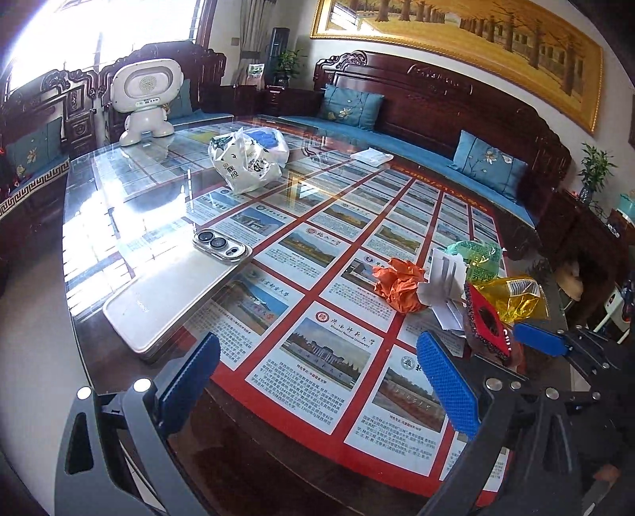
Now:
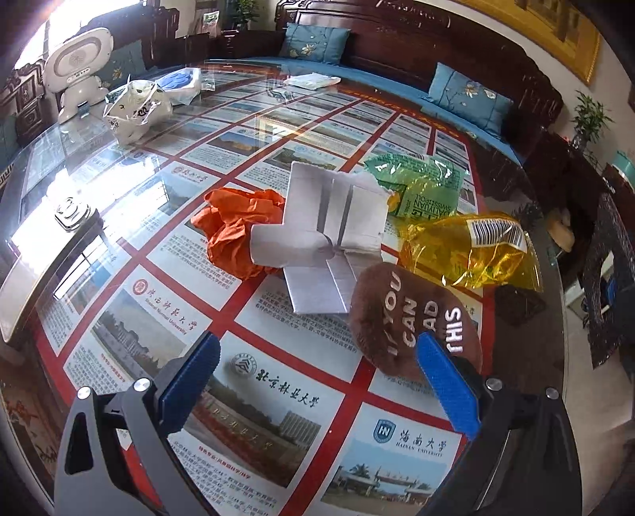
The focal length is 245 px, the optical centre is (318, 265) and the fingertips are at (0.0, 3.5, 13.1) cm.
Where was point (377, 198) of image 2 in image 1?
[464, 271]
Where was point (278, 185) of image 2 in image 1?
[391, 255]
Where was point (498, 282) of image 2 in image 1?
[523, 317]
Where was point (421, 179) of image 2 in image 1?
[478, 257]
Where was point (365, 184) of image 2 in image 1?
[459, 264]
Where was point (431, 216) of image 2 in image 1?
[483, 279]
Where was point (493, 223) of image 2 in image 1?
[521, 281]
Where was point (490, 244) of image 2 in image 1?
[519, 294]
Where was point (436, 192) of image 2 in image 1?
[486, 264]
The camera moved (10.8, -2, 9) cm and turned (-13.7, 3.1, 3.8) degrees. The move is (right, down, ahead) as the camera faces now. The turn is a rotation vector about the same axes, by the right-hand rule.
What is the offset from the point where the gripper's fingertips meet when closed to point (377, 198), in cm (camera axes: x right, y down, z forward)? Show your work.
Match in image 1: (464, 271)
Lens distortion: too large to triangulate
Estimated depth ~ 14.0 cm
Right of the camera ~ 3.5 cm
Down from the camera ~ -4.0 cm
Offset = (right, down, depth) - fingertips = (3.5, -4.0, 14.0) - (0.0, 3.5, 13.1) = (3.5, -7.5, 0.9) cm
Between the fingers? no
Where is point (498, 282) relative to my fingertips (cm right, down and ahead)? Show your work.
Match in image 1: (523, 317)
Lens distortion: too large to triangulate
Estimated depth ~ 15.4 cm
Right of the camera ~ 14.1 cm
Down from the camera ~ 1.4 cm
Offset = (right, down, depth) - fingertips = (14.1, 1.4, 15.4) - (0.0, 3.5, 13.1) = (14.1, -2.1, 2.3) cm
Between the fingers? no
